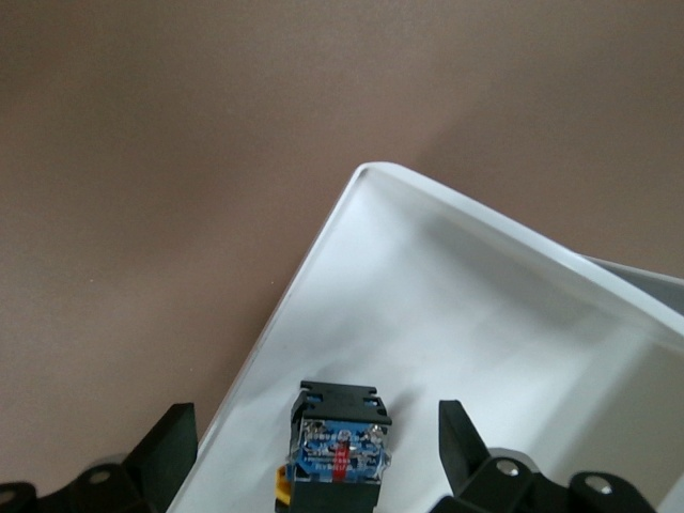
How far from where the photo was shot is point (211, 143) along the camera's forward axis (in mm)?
288

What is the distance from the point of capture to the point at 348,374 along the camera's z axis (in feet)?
0.56

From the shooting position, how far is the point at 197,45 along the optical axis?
27.4 cm

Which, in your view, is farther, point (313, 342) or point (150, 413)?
point (150, 413)

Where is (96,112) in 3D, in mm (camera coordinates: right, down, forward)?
(-167, -98, 276)

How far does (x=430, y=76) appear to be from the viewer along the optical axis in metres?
0.29

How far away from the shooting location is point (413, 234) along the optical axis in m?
0.16

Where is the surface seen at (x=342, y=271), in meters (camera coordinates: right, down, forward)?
(-0.001, 0.005, 0.163)

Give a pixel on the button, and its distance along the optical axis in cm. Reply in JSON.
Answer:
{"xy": [339, 450], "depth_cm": 14.6}

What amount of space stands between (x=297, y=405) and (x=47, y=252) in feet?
0.80

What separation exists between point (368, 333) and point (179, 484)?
8.5 cm

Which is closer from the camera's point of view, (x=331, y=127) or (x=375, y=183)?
(x=375, y=183)

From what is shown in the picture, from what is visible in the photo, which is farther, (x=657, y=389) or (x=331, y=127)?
(x=331, y=127)

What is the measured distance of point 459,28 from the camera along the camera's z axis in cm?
29.1

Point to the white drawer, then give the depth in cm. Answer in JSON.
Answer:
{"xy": [503, 322], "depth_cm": 17.3}

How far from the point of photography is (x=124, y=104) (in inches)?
10.88

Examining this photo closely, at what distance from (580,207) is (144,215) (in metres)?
0.33

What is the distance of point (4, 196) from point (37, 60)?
3.67 inches

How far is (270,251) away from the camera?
1.010 ft
